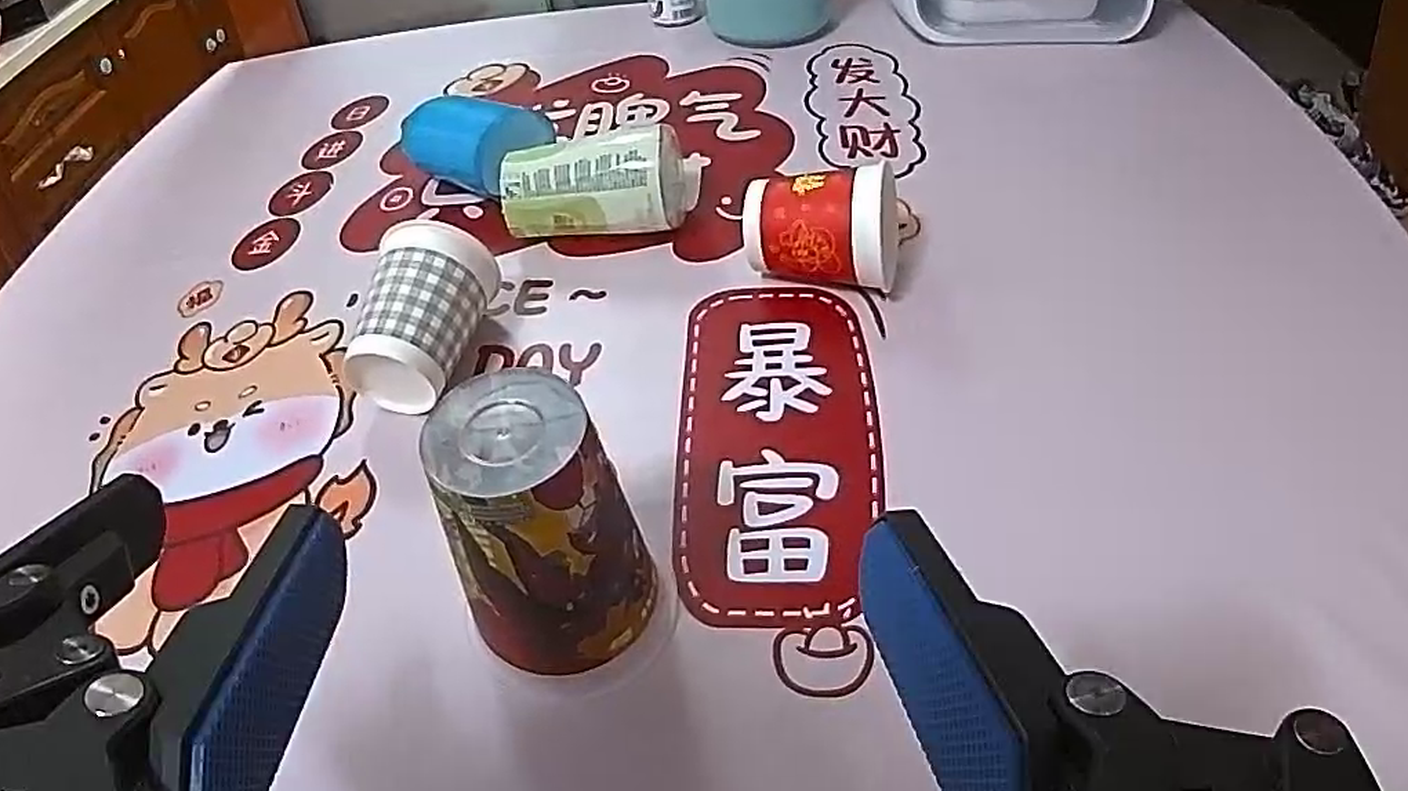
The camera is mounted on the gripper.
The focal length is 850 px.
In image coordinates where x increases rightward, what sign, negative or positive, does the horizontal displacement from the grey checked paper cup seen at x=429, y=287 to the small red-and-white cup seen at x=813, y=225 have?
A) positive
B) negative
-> A) positive
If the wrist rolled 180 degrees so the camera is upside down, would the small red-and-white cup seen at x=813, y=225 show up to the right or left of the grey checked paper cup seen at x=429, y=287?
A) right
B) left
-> B) left
